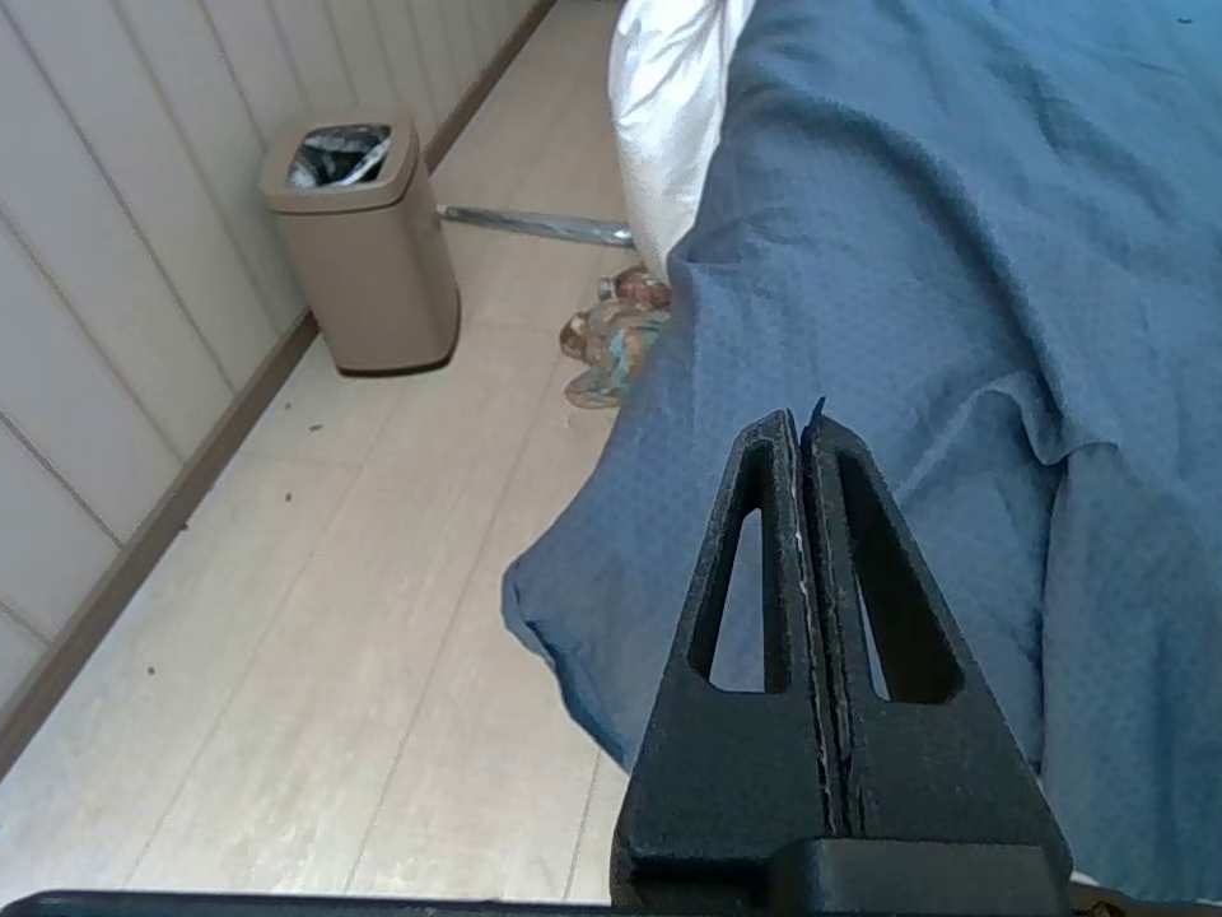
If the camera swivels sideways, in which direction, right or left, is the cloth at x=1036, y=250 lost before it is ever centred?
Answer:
left
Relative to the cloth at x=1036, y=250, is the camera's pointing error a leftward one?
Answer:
yes
